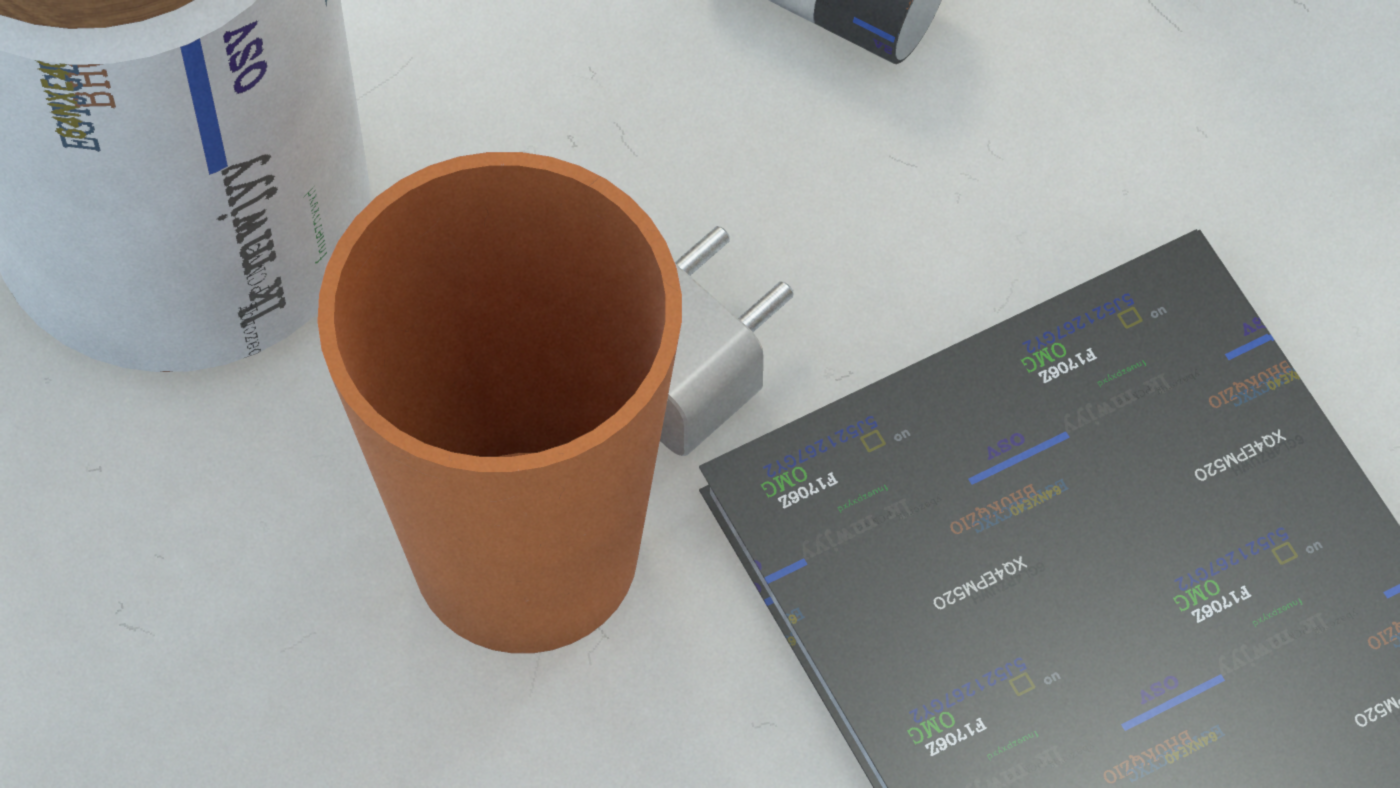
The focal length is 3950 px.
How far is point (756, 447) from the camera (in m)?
0.818
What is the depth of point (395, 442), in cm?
71.5
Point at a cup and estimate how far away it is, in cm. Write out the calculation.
Pixel: (507, 364)
Endpoints: (366, 460), (680, 329)
Size in pixels = √((680 − 366)² + (460 − 329)²) = 340 px
Actual size ≈ 6.4 cm
Distance from the camera = focal length × actual size ÷ size in pixels = 3950 × 6.4 ÷ 340 = 74.4 cm
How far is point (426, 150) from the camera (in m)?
0.865
